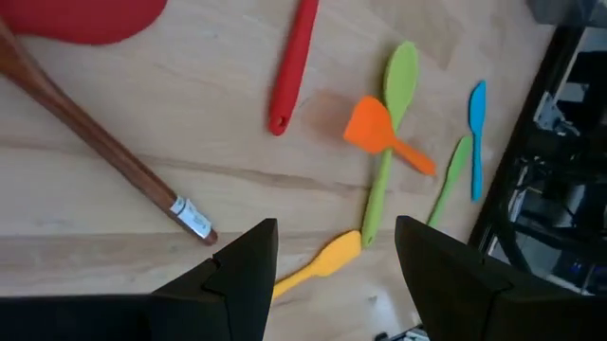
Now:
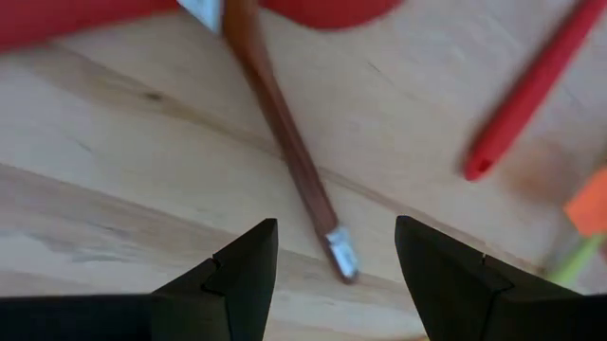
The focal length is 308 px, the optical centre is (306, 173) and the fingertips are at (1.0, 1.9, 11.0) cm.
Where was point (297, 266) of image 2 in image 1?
[160, 244]
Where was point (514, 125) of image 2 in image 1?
[290, 86]
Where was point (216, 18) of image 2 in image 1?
out of view
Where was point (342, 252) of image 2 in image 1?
[192, 219]
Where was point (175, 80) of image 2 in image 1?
out of view
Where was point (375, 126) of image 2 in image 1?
[179, 111]
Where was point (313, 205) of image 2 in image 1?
[143, 186]
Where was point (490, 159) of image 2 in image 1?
[285, 115]
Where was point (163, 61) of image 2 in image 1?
out of view
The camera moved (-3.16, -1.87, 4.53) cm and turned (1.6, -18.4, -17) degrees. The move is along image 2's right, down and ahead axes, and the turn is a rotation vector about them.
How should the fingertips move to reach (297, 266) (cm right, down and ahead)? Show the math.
Same point in image 1: (160, 244)
Lens distortion: small
With the camera's turn undone = (160, 244) rotated by (-1.6, 18.4, 17) degrees = (253, 218)
Parallax in y = 218 - 266 = -48 px
Pixels from centre = 218 - 173 = 45 px
Depth = (focal length × move down - pixels from centre × move ahead) / parallax = (308 × (-1.87) - 45 × 4.53) / (-48) = (-575.96 - 203.85) / (-48) = -779.81 / (-48) = 16.2 cm
Right of the camera = (x - centre x) × depth / focal length = (297 - 306) × 16.2 / 308 = -0.5 cm
Down from the camera = (y - centre y) × depth / focal length = (266 - 173) × 16.2 / 308 = 4.9 cm
Offset = (right, down, depth) - fingertips = (-0.5, 4.9, 16.2) - (1.0, 1.9, 11.0) = (-1.5, 3.0, 5.2) cm
Would the fingertips close on that exact spot? no
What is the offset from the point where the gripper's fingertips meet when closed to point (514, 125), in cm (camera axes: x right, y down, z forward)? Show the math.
Same point in image 1: (290, 86)
Lens distortion: small
With the camera's turn undone = (290, 86) rotated by (-1.6, 18.4, 17) degrees = (416, 105)
Parallax in x = 416 - 514 = -98 px
Pixels from centre = 416 - 306 = 110 px
Depth = (focal length × move right - pixels from centre × move ahead) / parallax = (308 × (-3.16) - 110 × 4.53) / (-98) = (-973.28 - 498.3) / (-98) = -1471.58 / (-98) = 15.0 cm
Right of the camera ≈ 10.3 cm
Down from the camera ≈ -2.4 cm
Offset = (right, down, depth) - fingertips = (10.3, -2.4, 15.0) - (1.0, 1.9, 11.0) = (9.3, -4.3, 4.0) cm
Would the fingertips close on that exact spot? no
